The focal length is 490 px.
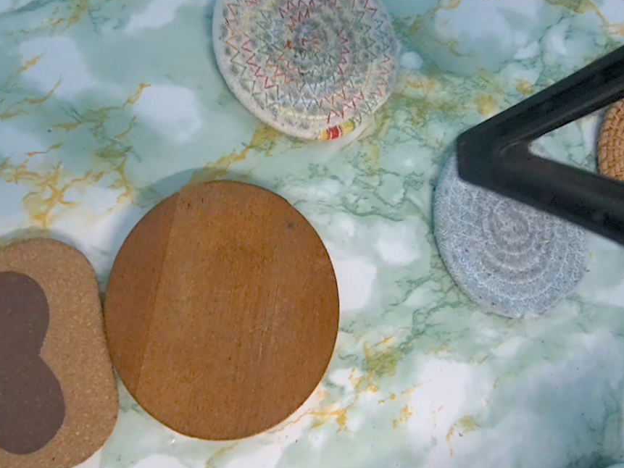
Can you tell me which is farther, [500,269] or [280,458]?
[500,269]

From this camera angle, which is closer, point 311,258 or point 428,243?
point 311,258

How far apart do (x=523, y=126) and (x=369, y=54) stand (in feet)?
0.459

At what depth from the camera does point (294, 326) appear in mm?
235

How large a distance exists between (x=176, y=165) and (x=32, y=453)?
0.132 metres

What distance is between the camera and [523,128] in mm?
158

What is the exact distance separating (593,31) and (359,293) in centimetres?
25.5

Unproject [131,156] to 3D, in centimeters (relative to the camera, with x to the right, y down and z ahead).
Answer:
(-8.7, -3.5, 22.6)

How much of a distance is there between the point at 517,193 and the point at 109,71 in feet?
0.613

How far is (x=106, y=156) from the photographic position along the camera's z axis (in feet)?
0.728

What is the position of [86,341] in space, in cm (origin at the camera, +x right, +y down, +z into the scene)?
(-9.8, 4.3, 20.3)

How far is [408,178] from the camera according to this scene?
0.281 meters

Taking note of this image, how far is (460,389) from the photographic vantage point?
10.76 inches

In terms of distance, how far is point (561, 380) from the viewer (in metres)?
0.300

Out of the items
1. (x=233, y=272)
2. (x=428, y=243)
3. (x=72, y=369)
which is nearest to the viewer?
(x=72, y=369)

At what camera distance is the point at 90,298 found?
0.206 meters

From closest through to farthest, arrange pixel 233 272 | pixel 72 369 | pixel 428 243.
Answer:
pixel 72 369
pixel 233 272
pixel 428 243

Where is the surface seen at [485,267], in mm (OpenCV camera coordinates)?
(96, 17, 283)

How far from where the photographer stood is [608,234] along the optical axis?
0.144 metres

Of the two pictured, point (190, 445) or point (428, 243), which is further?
point (428, 243)

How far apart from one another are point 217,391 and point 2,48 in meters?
0.177

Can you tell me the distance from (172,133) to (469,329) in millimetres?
189

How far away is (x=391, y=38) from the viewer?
284 millimetres
